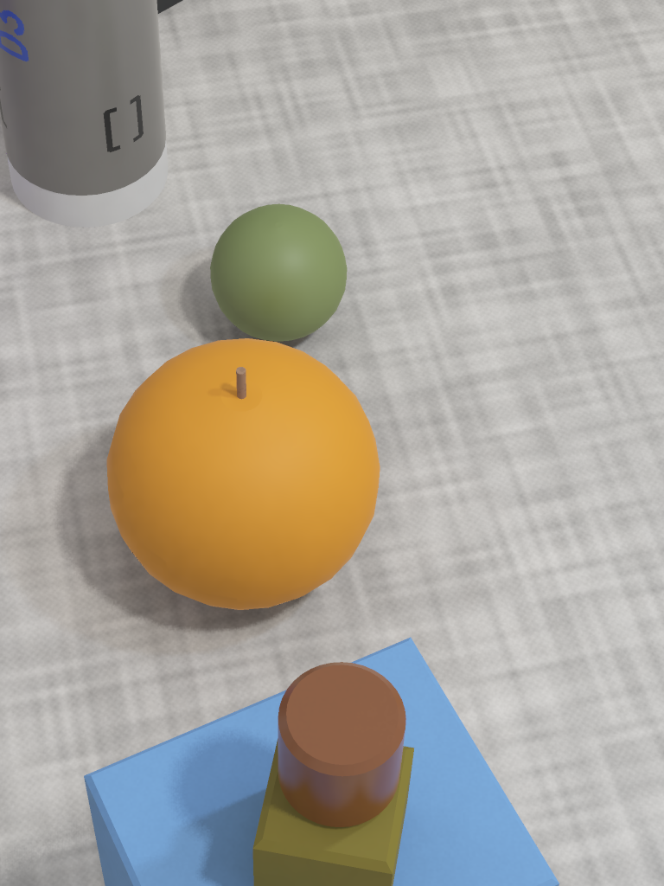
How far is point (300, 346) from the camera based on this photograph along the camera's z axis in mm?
561

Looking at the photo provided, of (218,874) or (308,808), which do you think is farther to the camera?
(218,874)

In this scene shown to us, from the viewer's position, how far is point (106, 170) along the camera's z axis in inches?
22.52

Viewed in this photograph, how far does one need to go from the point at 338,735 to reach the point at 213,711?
202 millimetres

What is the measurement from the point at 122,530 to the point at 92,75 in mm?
151

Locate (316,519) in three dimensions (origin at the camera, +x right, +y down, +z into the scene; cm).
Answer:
(-0.4, 2.0, 45.8)

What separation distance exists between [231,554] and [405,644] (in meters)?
0.116

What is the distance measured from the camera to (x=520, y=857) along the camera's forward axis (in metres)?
0.321

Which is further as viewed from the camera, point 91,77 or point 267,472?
point 91,77

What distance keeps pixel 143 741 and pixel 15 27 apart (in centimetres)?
21.6

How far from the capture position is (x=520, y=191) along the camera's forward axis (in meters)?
0.606

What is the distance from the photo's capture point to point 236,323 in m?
0.546

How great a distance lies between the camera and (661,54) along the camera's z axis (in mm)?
651

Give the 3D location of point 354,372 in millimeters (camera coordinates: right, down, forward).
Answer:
(7, -22, 555)

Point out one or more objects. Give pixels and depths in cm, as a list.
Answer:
- ball (278, 272): 53.0 cm

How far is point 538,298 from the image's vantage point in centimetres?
57.6

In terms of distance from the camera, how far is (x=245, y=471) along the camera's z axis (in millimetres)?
451

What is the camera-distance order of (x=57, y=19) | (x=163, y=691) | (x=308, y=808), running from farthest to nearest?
(x=57, y=19) → (x=163, y=691) → (x=308, y=808)
